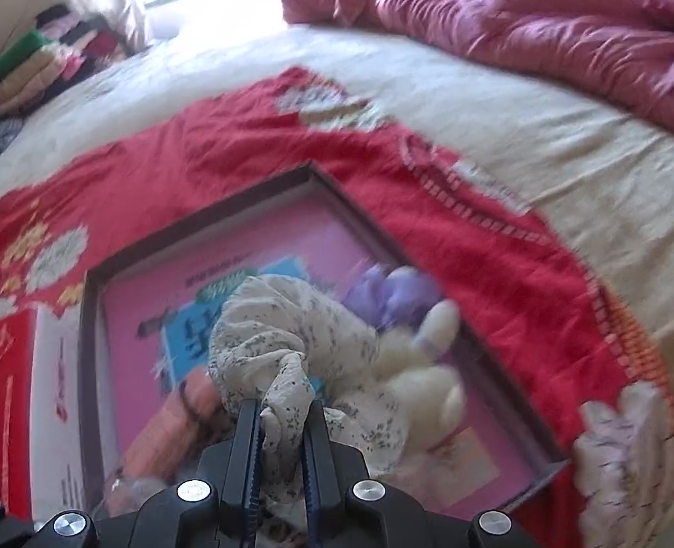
range to point (297, 366):
4.6 in
farther-by the plush toy located at (416, 363) vs the floral cloth located at (285, 337):
2.1 in
point (123, 546) camera range:
2.3 in
